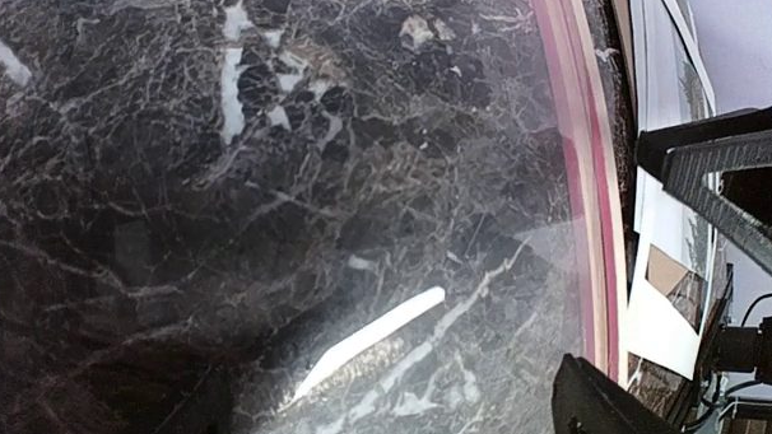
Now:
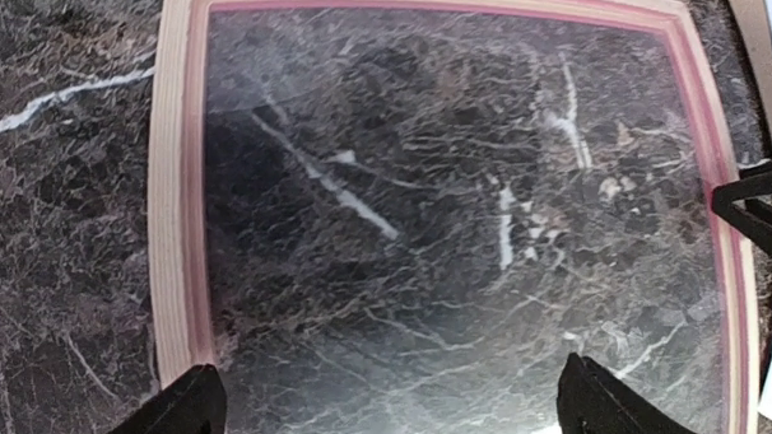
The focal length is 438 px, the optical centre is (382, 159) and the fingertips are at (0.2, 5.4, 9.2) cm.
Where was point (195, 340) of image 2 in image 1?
out of view
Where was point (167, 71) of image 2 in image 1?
out of view
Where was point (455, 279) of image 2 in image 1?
[134, 159]
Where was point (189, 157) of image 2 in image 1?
out of view
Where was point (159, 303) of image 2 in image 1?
out of view
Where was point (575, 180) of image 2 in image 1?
[360, 8]
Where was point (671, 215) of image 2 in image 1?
[506, 87]
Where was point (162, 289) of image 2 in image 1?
out of view
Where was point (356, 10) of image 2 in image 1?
out of view
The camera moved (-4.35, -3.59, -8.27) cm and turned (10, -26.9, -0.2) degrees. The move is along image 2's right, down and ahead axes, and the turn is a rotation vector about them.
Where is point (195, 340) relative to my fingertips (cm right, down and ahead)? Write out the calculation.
Match in image 1: out of view, so can't triangulate
Depth ≈ 15.8 cm
Right of the camera ≈ -7.7 cm
Down from the camera ≈ 7.4 cm
Offset = (right, down, depth) - fingertips = (-7.7, 7.4, 15.8) - (0.2, 5.4, 9.2) = (-7.9, 2.0, 6.6) cm
Between the fingers? no
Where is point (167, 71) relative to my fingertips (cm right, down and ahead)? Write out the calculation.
Match in image 1: out of view, so can't triangulate
Depth ≈ 17.1 cm
Right of the camera ≈ -9.3 cm
Down from the camera ≈ -3.8 cm
Offset = (right, down, depth) - fingertips = (-9.3, -3.8, 17.1) - (0.2, 5.4, 9.2) = (-9.5, -9.2, 7.9) cm
Between the fingers? no
